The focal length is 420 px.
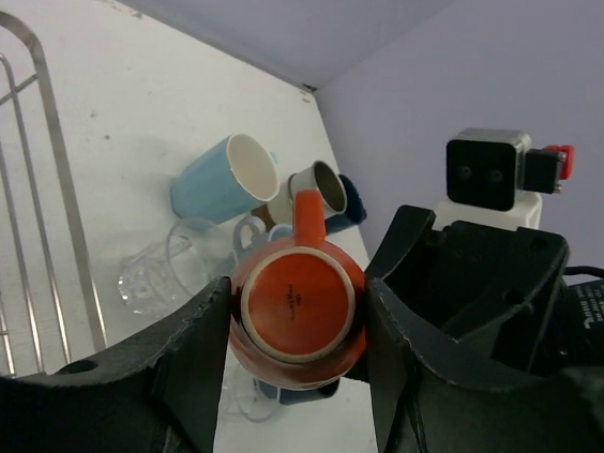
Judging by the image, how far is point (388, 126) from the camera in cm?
91.1

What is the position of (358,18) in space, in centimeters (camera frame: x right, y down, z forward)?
(10.8, -39.7, 79.7)

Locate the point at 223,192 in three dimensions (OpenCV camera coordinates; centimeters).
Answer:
(-8.3, -3.6, 44.5)

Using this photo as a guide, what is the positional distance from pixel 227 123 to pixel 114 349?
59.5cm

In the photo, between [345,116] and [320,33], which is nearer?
[320,33]

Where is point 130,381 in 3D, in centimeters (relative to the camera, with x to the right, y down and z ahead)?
(-2.6, 2.4, 6.3)

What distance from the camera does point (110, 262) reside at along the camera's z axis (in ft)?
1.340

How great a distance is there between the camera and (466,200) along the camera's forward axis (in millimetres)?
244

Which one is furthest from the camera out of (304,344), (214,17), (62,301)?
(214,17)

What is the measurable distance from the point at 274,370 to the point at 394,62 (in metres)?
0.893

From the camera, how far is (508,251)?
0.637 feet

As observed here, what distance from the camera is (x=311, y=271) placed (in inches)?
5.40

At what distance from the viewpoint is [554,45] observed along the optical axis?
28.79 inches

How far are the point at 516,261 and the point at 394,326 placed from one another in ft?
0.402

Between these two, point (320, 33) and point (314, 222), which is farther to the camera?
point (320, 33)

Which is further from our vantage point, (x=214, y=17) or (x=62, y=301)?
(x=214, y=17)

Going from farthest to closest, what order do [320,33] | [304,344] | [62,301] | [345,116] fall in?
[345,116] > [320,33] > [62,301] > [304,344]

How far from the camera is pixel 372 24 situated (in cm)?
82.7

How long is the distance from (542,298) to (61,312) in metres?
0.329

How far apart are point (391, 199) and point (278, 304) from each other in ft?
2.625

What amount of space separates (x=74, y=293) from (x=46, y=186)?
0.102 m

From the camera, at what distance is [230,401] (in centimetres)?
45.7

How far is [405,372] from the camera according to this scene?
67 millimetres
